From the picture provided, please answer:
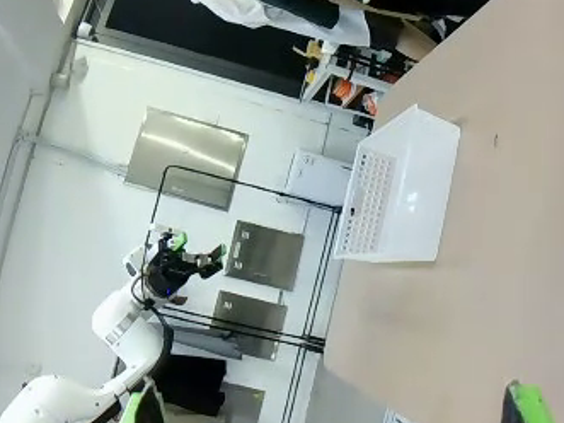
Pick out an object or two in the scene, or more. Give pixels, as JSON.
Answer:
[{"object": "basket", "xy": [375, 203]}]

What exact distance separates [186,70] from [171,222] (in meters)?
1.092

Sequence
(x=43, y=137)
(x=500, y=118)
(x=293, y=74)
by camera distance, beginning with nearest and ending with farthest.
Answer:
(x=500, y=118), (x=43, y=137), (x=293, y=74)

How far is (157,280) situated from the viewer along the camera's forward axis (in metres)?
1.222

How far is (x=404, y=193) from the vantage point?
84.4 cm

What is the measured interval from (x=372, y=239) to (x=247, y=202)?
10.842 feet

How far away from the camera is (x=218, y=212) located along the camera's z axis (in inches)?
166.35

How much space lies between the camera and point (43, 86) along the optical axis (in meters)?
3.918

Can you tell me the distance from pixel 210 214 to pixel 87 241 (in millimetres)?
863

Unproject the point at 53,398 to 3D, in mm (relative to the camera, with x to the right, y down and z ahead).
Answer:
(-450, 362, 1119)

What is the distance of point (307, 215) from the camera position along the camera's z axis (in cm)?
432.6

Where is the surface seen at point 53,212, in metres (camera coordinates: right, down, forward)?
(-1.562, 0.006, 4.038)

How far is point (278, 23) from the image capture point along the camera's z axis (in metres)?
2.467

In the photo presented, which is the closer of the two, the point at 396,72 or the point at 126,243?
the point at 396,72

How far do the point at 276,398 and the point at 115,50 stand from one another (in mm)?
2706

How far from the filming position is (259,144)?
4347 millimetres

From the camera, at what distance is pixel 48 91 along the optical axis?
4.086 metres

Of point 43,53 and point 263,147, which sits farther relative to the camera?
point 263,147
